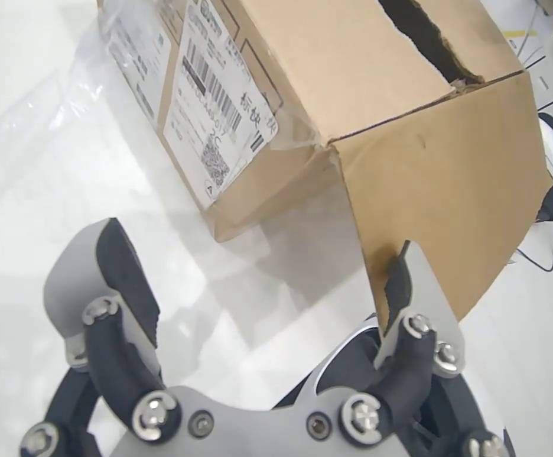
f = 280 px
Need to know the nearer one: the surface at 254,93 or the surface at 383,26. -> It looks like the surface at 254,93 is nearer.
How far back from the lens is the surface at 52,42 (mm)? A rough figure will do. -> It's roughly 223 millimeters from the lens.
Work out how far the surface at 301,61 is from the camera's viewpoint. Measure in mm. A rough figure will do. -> Maybe 117 millimeters.
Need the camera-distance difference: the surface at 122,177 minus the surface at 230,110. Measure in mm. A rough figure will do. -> That's about 77 millimeters.
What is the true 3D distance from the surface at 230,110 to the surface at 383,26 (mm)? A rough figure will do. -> 100 millimeters or so.
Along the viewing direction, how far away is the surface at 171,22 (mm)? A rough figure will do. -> It's roughly 151 millimeters from the lens.
